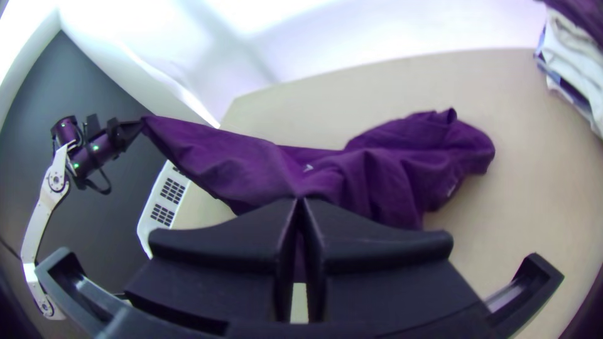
What's the distance to pixel x=296, y=312 from the camera position? [inches] Number only.
9.4
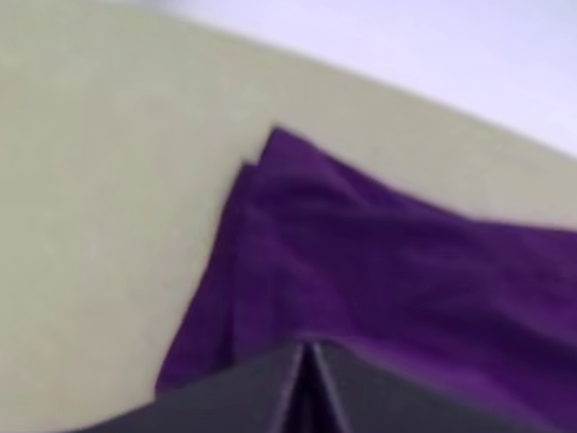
What's the distance to pixel x=227, y=245 from the camera position? [inches] Number only.
11.3
